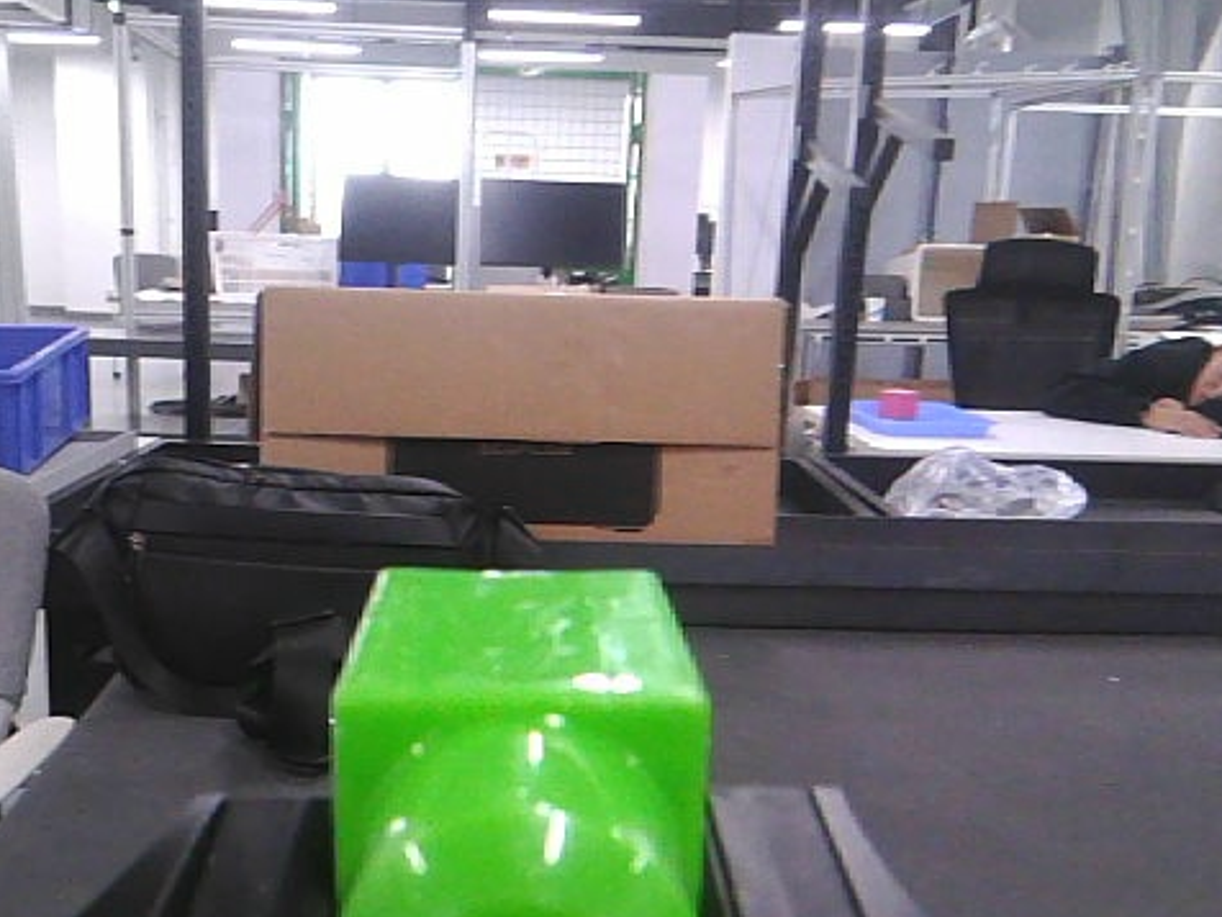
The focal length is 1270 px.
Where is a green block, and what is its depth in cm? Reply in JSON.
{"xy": [519, 712], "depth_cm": 9.1}
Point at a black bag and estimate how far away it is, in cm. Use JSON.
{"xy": [224, 571], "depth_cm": 92.5}
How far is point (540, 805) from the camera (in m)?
0.09
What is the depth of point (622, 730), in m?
0.09
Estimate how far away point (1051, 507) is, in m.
1.82
